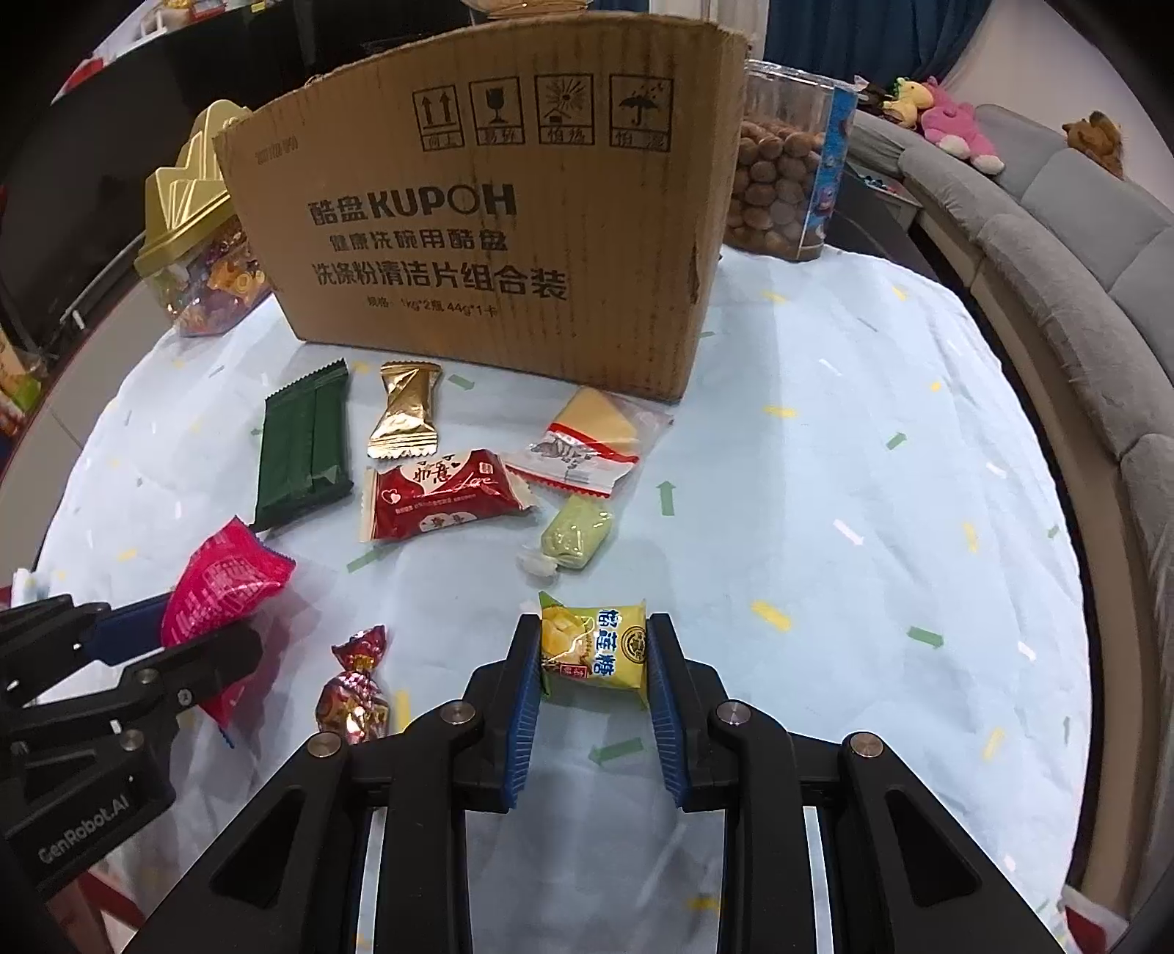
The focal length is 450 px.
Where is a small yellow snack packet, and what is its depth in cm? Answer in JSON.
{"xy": [596, 643], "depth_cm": 10.8}
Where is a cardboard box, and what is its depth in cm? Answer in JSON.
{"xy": [515, 194], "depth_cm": 11.9}
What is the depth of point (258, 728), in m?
0.117
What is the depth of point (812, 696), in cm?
12.4
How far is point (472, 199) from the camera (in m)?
0.125
